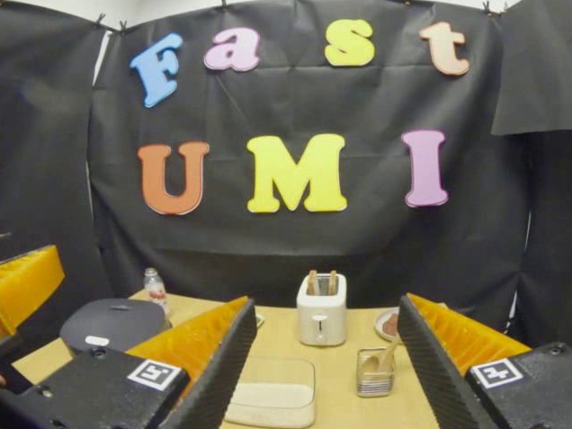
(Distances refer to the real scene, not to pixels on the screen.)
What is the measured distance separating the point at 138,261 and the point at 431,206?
47.76 inches

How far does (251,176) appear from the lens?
1.060m

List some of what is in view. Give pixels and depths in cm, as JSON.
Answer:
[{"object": "wooden spoon", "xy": [387, 354], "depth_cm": 50.4}]

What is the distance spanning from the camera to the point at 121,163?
3.406 ft

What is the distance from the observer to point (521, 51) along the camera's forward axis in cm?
66.4

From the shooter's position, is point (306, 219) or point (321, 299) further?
point (306, 219)

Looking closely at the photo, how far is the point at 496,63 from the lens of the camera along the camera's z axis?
0.864 meters

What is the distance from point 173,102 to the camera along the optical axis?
1.038 metres

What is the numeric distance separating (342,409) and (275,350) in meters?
0.292

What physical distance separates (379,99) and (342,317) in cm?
87.5

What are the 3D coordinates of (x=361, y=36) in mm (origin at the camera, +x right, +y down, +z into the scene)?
(290, -836, 959)

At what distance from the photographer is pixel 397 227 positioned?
993 millimetres

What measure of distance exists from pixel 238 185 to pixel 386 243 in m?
0.590

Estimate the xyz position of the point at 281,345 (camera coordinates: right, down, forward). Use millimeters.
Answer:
(-25, 414, 731)

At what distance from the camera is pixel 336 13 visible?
95.3 centimetres

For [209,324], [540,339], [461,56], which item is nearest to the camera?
[209,324]

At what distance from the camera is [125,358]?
74 mm

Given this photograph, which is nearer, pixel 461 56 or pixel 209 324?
pixel 209 324
